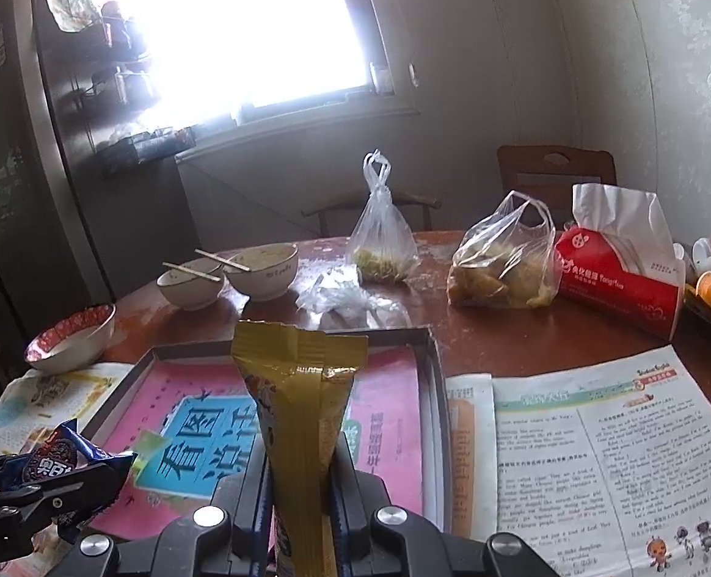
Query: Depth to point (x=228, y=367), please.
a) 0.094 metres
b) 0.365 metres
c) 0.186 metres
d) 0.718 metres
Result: b
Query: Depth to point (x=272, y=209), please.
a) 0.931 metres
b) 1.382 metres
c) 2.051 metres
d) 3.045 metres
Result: b
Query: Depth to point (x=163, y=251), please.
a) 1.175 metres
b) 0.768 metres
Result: a
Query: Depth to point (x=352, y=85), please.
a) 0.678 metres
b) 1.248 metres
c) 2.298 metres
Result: b
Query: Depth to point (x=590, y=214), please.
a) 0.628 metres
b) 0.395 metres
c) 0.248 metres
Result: b
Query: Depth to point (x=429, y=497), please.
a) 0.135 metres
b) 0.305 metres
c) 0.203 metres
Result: c
